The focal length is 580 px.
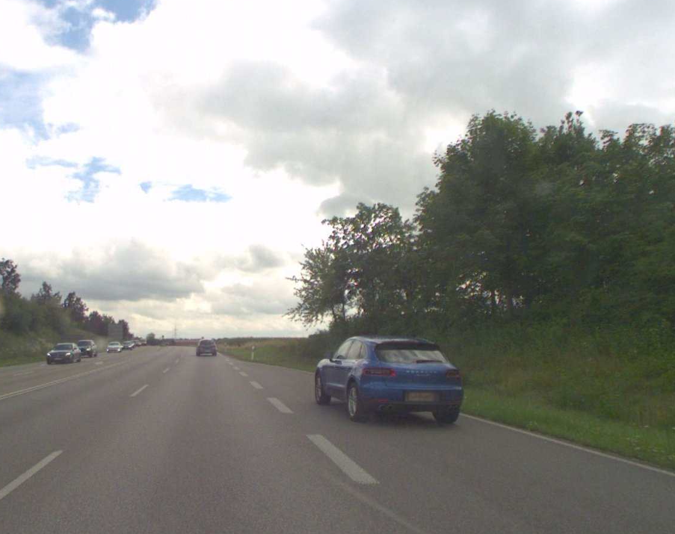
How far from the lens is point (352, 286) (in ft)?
129

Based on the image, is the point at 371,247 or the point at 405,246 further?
the point at 371,247

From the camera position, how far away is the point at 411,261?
108ft

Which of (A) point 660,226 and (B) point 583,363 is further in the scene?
(A) point 660,226

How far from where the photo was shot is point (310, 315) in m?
42.1

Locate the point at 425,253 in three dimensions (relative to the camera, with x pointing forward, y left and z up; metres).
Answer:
(33.90, -4.29, 0.62)

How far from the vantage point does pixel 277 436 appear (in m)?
8.92

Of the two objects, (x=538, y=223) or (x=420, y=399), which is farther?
(x=538, y=223)

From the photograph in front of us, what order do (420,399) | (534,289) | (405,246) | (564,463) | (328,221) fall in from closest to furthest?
1. (564,463)
2. (420,399)
3. (534,289)
4. (405,246)
5. (328,221)

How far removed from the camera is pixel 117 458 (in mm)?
6777

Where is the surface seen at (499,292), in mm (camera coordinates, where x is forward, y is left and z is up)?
(28153, -6691, -1257)

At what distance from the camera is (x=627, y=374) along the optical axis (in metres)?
16.7

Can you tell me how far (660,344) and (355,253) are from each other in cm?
2147

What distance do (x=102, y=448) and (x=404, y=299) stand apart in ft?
82.7

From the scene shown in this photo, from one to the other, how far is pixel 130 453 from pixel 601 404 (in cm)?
1111

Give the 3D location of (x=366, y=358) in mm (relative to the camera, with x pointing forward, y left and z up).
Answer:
(11048, -424, -1671)

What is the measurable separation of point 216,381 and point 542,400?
1006cm

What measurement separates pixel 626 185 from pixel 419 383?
15502 mm

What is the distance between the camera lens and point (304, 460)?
714 centimetres

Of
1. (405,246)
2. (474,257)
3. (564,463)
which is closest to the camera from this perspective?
(564,463)

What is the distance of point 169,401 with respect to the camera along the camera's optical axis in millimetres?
13395

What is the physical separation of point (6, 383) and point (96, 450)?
15804 mm

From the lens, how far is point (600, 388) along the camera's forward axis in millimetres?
14724
